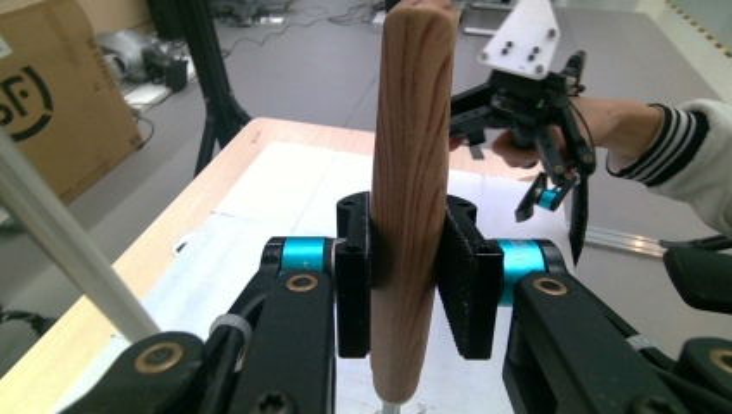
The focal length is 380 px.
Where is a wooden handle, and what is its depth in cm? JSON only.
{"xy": [420, 25], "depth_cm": 7.0}
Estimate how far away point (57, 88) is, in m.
1.34
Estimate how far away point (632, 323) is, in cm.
112.2
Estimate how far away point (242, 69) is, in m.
2.39
